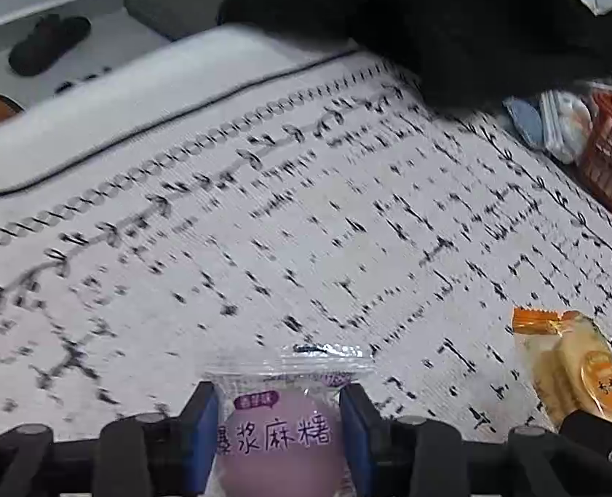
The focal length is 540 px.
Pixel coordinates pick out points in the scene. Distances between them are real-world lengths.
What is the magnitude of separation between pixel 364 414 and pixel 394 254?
0.202m

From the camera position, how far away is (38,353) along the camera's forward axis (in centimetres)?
22.7

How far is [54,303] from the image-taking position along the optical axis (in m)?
0.247

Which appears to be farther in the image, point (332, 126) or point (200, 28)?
point (200, 28)

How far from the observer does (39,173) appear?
0.975ft

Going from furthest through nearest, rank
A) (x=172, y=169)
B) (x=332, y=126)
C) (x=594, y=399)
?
(x=332, y=126), (x=172, y=169), (x=594, y=399)

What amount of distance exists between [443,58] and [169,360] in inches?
11.89

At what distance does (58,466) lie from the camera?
0.279 ft

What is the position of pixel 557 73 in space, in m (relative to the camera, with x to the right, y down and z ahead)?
(0.257, -0.178, 0.489)

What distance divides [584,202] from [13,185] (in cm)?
40.9

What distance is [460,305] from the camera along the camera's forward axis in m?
0.299

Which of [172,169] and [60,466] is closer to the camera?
[60,466]

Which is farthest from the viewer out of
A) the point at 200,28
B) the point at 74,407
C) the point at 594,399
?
the point at 200,28

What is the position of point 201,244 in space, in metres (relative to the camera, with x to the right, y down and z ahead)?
(-0.056, -0.002, 0.288)

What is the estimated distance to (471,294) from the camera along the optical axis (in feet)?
1.002

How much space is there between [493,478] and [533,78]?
466mm

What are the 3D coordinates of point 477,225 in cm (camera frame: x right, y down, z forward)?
(11.2, -1.6, 34.2)

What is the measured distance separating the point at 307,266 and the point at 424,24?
22.2 cm

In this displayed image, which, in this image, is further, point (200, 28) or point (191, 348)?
point (200, 28)

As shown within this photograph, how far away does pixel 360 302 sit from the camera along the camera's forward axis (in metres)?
0.287

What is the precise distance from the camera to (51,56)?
3.630 ft

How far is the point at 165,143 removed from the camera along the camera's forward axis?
13.14 inches

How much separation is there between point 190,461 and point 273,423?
0.130 feet
